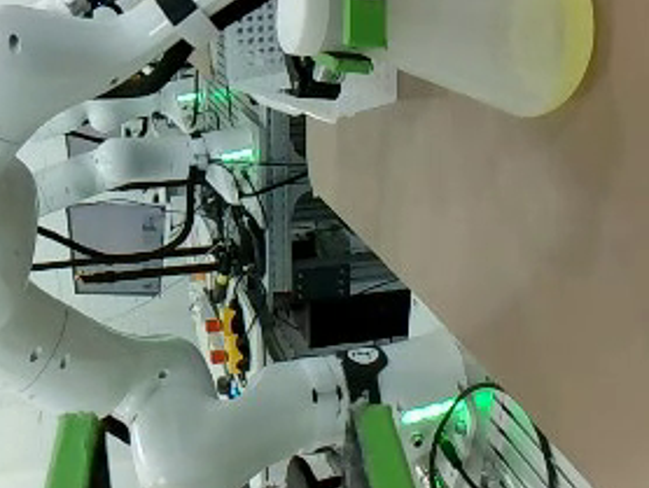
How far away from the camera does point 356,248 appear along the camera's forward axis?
2205mm

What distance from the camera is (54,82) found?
629 mm

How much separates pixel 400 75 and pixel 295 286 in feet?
4.58

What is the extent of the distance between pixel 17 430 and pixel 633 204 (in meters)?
3.50

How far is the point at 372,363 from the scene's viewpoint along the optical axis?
0.97 m

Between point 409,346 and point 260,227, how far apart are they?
3.455ft

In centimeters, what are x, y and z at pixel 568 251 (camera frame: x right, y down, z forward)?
(15.5, 0.4, 52.6)

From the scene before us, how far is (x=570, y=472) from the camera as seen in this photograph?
786 millimetres

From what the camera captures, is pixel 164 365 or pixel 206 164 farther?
pixel 206 164

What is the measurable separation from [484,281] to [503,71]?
194mm

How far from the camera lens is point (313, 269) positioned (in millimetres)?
2126

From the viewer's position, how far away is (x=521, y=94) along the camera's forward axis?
1.669ft

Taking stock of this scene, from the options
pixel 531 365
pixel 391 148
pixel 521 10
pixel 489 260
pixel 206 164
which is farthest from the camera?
pixel 206 164

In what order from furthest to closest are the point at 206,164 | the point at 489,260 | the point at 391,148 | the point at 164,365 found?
the point at 206,164, the point at 164,365, the point at 391,148, the point at 489,260

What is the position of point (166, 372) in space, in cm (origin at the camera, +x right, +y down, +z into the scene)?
(-16.5, 13.6, 88.1)

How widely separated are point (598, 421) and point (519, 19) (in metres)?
0.24

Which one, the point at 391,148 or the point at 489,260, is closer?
the point at 489,260

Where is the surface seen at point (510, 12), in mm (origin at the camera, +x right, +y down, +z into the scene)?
(112, -135, 483)

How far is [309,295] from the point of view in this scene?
2.15 metres

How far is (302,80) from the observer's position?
505mm

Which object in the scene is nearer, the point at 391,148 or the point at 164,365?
the point at 391,148

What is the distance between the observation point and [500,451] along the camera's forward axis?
0.92m

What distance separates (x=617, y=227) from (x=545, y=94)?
0.301 ft
